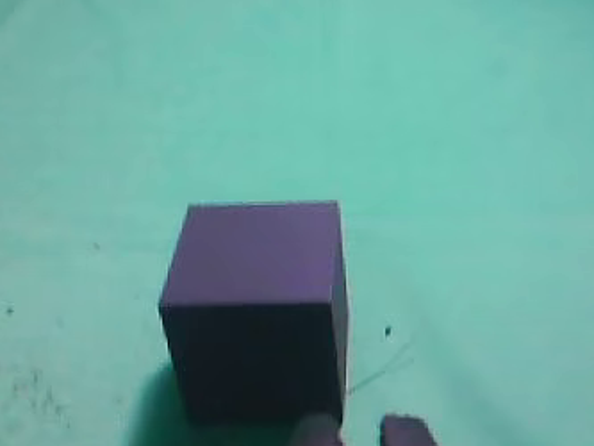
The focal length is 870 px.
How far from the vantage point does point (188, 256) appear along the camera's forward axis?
291mm

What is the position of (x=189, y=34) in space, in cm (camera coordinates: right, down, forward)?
(-6.7, -11.9, 56.1)

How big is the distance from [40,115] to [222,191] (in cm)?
14.1

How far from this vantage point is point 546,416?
287 mm

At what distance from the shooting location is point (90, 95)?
0.511m

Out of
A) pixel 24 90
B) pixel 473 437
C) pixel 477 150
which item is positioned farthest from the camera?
pixel 24 90

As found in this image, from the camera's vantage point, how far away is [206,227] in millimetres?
303

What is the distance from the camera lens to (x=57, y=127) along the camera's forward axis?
0.485 metres

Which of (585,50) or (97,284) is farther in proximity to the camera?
(585,50)

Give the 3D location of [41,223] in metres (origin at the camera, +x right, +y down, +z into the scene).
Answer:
(-0.117, 0.000, 0.414)

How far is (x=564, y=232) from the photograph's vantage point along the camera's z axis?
0.360 m

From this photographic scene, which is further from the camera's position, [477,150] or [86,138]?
[86,138]

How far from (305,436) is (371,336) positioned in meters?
0.223

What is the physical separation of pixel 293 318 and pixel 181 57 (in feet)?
0.992

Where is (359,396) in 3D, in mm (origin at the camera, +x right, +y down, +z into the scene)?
(22, 61, 305)

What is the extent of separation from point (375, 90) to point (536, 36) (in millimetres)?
106

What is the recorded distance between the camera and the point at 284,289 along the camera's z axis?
271 mm

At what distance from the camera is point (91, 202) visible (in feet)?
1.385

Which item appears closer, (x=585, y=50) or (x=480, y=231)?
(x=480, y=231)

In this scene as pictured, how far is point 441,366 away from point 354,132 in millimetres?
167

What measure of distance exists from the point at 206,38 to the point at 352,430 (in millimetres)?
329

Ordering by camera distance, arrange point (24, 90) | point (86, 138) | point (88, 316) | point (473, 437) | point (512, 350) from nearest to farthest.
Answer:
point (473, 437)
point (512, 350)
point (88, 316)
point (86, 138)
point (24, 90)

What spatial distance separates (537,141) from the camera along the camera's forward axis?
0.417 m
